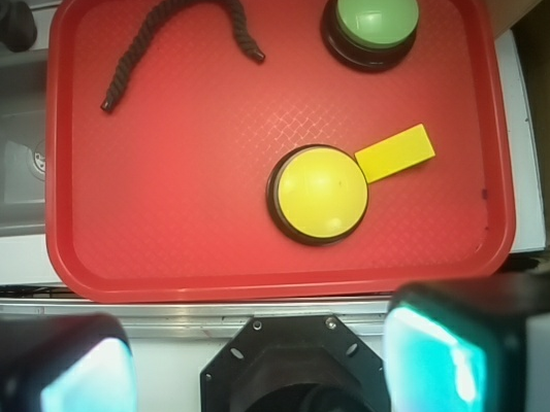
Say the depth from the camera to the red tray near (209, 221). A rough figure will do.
31 cm
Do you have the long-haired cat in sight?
no
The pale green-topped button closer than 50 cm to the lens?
yes
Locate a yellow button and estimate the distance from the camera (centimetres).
(321, 193), 29 cm
